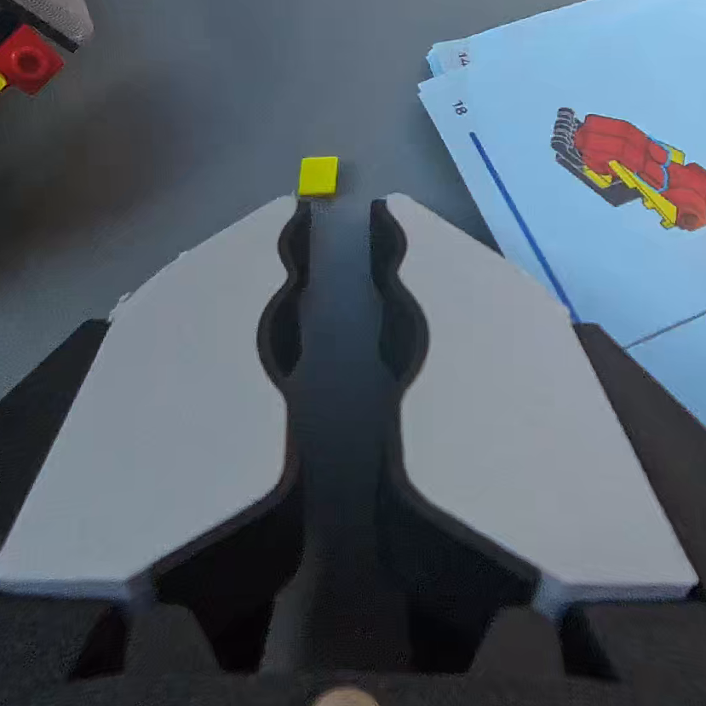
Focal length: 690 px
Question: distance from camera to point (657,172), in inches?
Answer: Roughly 5.3 inches from the viewpoint.

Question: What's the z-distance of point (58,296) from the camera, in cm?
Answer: Somewhere near 14.4 centimeters.

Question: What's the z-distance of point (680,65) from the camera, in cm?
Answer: Maybe 14.0 centimeters.

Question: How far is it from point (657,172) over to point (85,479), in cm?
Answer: They're about 11.9 centimeters apart.

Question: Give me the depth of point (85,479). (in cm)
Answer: I'd say 7.4 centimeters.

